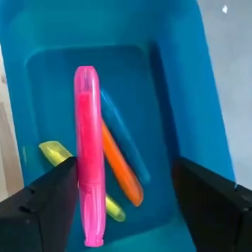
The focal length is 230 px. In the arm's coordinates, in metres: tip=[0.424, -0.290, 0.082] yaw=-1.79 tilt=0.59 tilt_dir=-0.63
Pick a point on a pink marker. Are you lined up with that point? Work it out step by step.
Pink marker: at (87, 154)
Spot straight below the gripper: (93, 165)
Offset right in the image ≈ -0.020 m
Offset up in the image ≈ 0.005 m
Image right, in the arm's axes = (cos(yaw), sin(yaw)) = (cos(-1.79), sin(-1.79)) = (-0.217, -0.976)
Image up, in the arm's axes = (-sin(yaw), cos(yaw)) = (0.976, -0.217)
Move = offset right · image right + offset up · image up = -0.020 · (-0.217, -0.976) + 0.005 · (0.976, -0.217) = (0.009, 0.018) m
New position = tip + move = (0.424, -0.290) + (0.009, 0.018) = (0.433, -0.272) m
Distance to move = √(0.009² + 0.018²) = 0.02012 m
Lined up (within 0.02 m)? 0.02012 ≥ 0.02, so no
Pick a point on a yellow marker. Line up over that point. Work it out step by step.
Yellow marker: at (57, 155)
Spot straight below the gripper: (93, 165)
Offset right in the image ≈ -0.029 m
Offset up in the image ≈ 0.007 m
Image right, in the arm's axes = (cos(yaw), sin(yaw)) = (cos(-1.79), sin(-1.79)) = (-0.217, -0.976)
Image up, in the arm's axes = (-sin(yaw), cos(yaw)) = (0.976, -0.217)
Move = offset right · image right + offset up · image up = -0.029 · (-0.217, -0.976) + 0.007 · (0.976, -0.217) = (0.013, 0.027) m
New position = tip + move = (0.424, -0.290) + (0.013, 0.027) = (0.437, -0.263) m
Distance to move = √(0.013² + 0.027²) = 0.030 m
Lined up before moving (within 0.02 m)? 0.030 ≥ 0.02, so no
